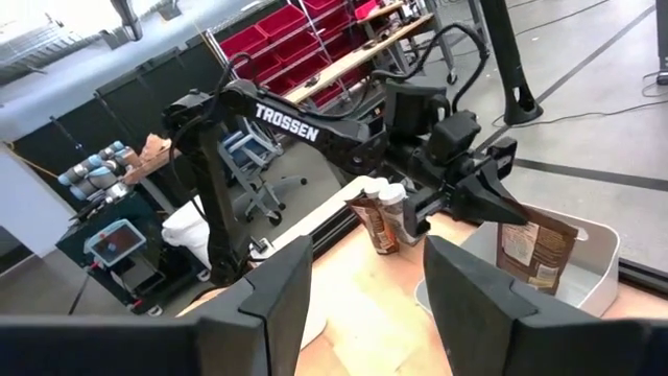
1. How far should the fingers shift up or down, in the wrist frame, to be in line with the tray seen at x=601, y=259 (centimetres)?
Down: 15.1 centimetres.
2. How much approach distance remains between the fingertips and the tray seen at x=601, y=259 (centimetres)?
23.0 centimetres.
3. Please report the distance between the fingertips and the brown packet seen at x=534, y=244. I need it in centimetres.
32.0 centimetres.
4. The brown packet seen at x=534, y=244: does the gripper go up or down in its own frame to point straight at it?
Down.
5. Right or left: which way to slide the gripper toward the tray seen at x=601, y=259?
Right.
